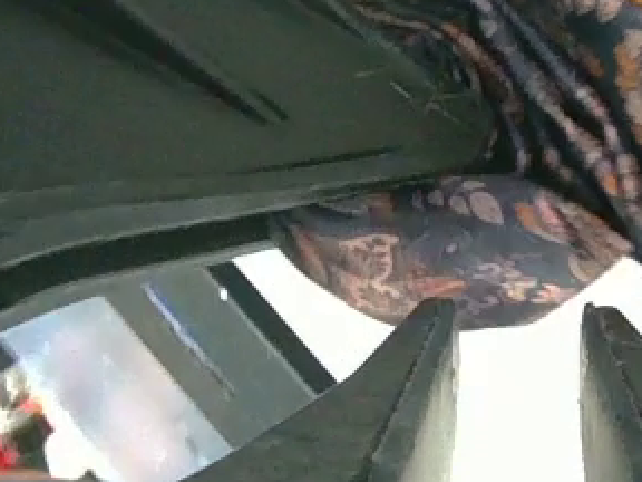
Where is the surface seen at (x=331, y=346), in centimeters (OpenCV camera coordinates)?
(0.5, 3.5, 32.8)

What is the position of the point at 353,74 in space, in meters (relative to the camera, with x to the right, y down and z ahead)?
(0.006, -0.028, 0.164)

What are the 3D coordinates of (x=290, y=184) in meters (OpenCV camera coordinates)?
(-0.004, -0.009, 0.157)

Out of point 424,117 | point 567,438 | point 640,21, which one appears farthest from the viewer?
point 567,438

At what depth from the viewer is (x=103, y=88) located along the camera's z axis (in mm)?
153

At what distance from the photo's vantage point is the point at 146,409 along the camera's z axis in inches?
24.16

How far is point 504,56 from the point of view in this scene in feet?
0.531

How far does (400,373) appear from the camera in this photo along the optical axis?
0.113 meters

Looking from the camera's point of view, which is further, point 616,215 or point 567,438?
point 567,438

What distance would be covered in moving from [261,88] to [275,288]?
0.604 ft

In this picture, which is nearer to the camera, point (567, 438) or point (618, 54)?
point (618, 54)

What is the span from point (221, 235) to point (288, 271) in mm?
147

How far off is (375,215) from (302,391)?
21.5cm

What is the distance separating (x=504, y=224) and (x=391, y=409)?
0.066 meters

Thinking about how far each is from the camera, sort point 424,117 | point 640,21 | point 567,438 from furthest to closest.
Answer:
point 567,438 > point 424,117 > point 640,21

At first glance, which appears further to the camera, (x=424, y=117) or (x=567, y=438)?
(x=567, y=438)

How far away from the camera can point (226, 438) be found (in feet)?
1.615

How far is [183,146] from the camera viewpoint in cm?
15.4

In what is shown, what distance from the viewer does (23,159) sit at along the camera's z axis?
0.147 metres

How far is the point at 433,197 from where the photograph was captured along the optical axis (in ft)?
0.545

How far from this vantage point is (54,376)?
80.4cm

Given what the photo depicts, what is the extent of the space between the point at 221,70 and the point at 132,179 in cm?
2.3
